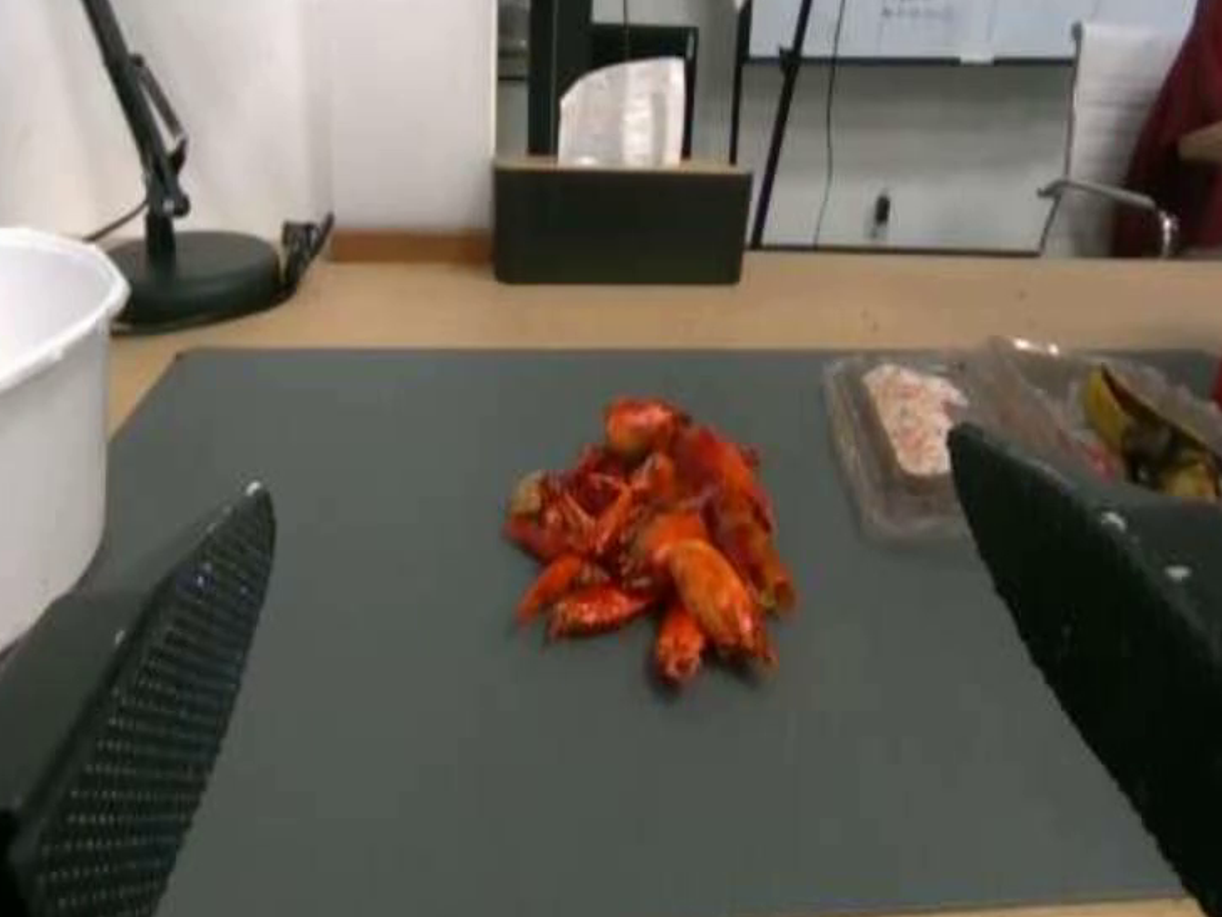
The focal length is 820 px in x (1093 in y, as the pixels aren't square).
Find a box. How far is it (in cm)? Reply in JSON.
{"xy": [569, 223], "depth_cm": 71.3}
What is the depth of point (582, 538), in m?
0.355
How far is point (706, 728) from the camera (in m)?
0.285
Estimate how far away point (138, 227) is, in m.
0.795
